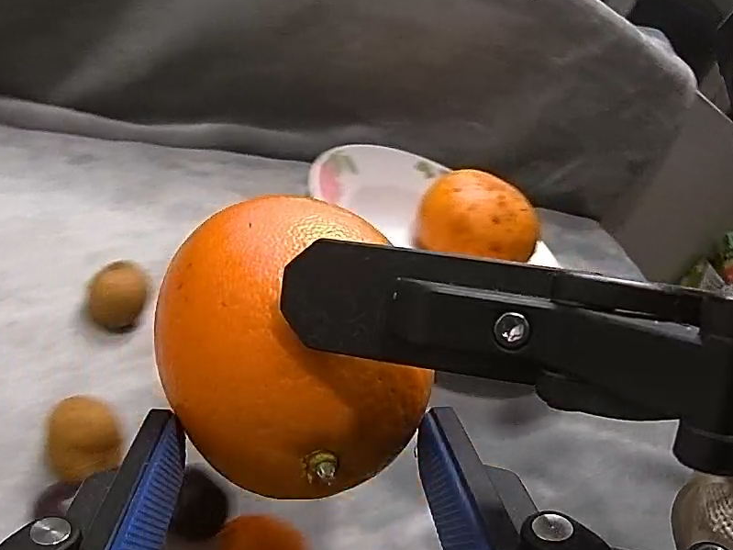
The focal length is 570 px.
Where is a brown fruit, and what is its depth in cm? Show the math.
Location: (117, 291)
Edge pixels: (101, 326), (133, 262)
Apparent size = sqrt((133 - 101)^2 + (326 - 262)^2) = 72 px
True size ≈ 2.8 cm
Depth = focal length * true size / apparent size = 570 * 2.8 / 72 = 22.2 cm
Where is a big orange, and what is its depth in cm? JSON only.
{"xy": [291, 420], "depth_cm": 10.0}
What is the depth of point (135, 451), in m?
0.099
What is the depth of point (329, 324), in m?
0.092
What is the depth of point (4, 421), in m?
0.165
